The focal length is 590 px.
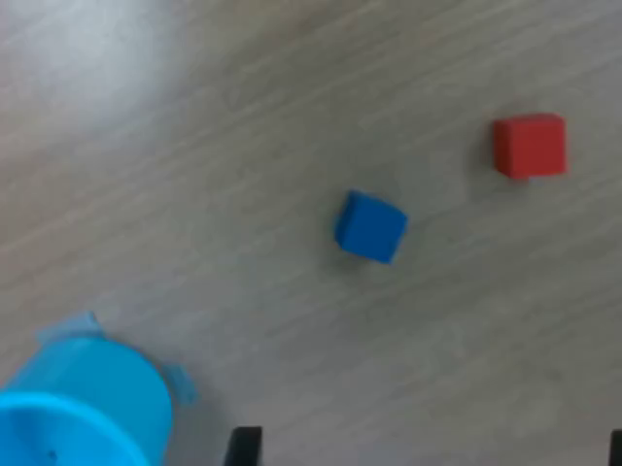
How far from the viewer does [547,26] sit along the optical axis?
11.11 inches

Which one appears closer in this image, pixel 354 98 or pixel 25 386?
pixel 25 386

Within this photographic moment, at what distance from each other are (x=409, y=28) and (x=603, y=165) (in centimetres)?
11.9

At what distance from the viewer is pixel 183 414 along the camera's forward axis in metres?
0.326

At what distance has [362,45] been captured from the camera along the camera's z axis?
0.281m

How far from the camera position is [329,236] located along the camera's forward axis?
30.4 cm

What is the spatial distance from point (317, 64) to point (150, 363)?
0.573ft

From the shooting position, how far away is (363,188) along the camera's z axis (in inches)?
11.75

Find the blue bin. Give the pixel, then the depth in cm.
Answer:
(83, 407), 23.8 cm

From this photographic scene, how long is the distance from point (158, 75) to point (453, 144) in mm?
146

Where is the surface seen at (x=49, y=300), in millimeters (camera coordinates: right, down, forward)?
(-134, 34, 308)

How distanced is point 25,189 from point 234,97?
0.112 meters

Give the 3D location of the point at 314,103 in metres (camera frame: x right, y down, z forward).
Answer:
(0.002, -0.064, 0.287)

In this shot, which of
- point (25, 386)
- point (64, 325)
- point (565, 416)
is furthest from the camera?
point (565, 416)

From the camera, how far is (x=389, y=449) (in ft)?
1.097

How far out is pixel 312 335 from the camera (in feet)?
1.039

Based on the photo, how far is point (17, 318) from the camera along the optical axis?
12.19 inches

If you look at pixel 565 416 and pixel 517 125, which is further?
pixel 565 416
